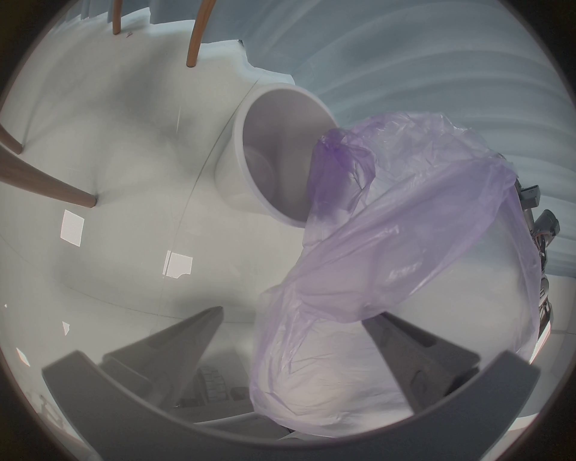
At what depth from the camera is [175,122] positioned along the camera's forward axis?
273 millimetres

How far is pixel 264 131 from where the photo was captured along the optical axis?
0.304 metres

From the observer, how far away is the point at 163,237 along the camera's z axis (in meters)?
0.297

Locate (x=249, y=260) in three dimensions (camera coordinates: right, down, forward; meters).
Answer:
(-0.110, 0.087, 0.437)

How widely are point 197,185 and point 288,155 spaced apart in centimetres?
23.6

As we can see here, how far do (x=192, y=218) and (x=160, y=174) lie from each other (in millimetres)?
128

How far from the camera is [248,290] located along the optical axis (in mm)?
444

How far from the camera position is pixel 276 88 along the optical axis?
170mm

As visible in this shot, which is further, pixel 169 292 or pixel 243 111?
pixel 169 292

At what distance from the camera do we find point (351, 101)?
1.393 ft

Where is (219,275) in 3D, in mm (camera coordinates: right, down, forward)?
(-182, 121, 387)

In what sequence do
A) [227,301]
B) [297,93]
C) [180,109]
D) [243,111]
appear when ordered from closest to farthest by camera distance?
[243,111] < [297,93] < [180,109] < [227,301]

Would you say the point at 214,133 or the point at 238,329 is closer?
the point at 214,133

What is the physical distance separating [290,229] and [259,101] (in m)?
0.387

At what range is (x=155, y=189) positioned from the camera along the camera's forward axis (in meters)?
0.276

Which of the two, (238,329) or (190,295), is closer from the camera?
(190,295)

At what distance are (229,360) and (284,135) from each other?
2.276ft

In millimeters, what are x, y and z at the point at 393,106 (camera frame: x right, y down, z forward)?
(336, -392, 346)

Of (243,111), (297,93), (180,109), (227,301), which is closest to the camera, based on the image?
(243,111)

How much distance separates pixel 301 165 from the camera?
36.4 centimetres

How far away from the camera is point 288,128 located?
29.4 cm

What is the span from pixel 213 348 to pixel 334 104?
91.0 centimetres

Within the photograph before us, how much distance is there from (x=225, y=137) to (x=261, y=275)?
40.9cm
